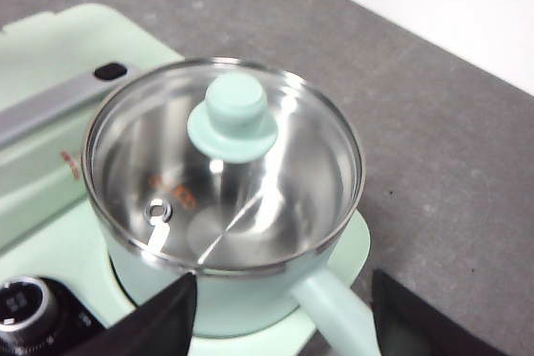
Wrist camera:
- How much should the claw move across and up or down to aim at the lid seen at 230,118, in mm?
- About 27 mm left and 26 mm up.
- How far to go forward till I'm level with the lid seen at 230,118, in mm?
- 104 mm from the fingertips.
